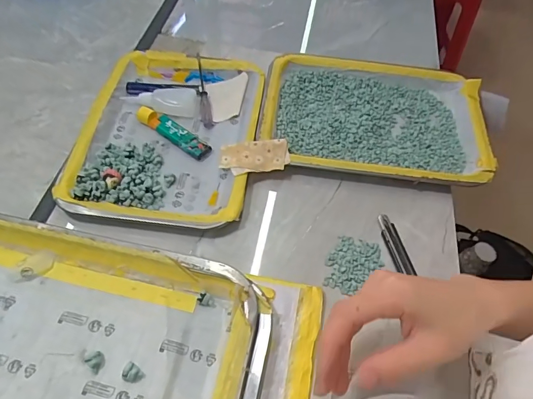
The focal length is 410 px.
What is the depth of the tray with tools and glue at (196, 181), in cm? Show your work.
Endpoints: (52, 188), (242, 213)
Actual size: about 22.7 cm
Apparent size = sqrt((242 - 52)^2 + (213 - 188)^2) = 192 px
Distance from the camera = focal length * actual size / apparent size = 410 * 22.7 / 192 = 48.5 cm
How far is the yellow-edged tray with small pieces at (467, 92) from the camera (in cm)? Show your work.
Endpoints: (259, 128), (496, 158)
Actual size: about 28.7 cm
Apparent size = sqrt((496 - 259)^2 + (158 - 128)^2) = 239 px
Distance from the camera = focal length * actual size / apparent size = 410 * 28.7 / 239 = 49.2 cm
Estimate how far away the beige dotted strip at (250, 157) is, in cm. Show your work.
Endpoints: (219, 162), (289, 153)
Actual size: about 7.5 cm
Apparent size = sqrt((289 - 219)^2 + (162 - 153)^2) = 71 px
Distance from the camera = focal length * actual size / apparent size = 410 * 7.5 / 71 = 43.3 cm
